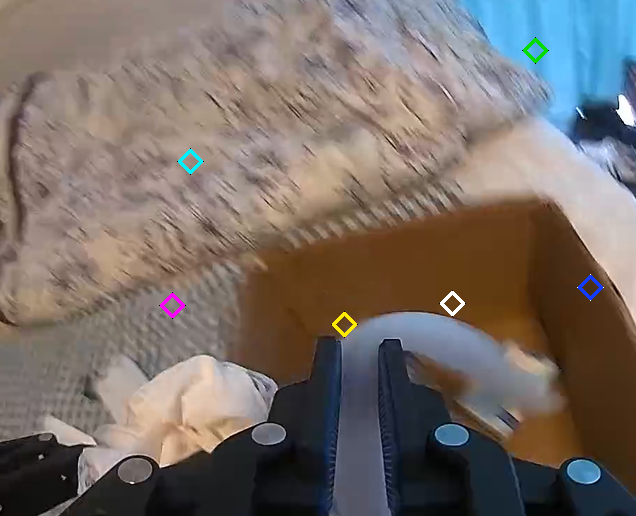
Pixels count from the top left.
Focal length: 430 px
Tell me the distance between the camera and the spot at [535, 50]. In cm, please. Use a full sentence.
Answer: The spot at [535, 50] has a depth from the camera of 126.5 centimetres.
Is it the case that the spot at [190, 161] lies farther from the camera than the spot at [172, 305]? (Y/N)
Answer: Y
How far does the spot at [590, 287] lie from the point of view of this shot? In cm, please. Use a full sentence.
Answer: As far as I can tell, the spot at [590, 287] is 22.1 centimetres from the camera.
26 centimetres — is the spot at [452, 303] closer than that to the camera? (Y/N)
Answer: N
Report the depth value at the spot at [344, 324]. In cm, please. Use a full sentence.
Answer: The picture puts the spot at [344, 324] at a depth of 36.5 centimetres.
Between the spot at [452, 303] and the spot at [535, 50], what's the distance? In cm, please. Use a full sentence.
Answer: A string stretched from the spot at [452, 303] to the spot at [535, 50] would measure 136.2 centimetres.
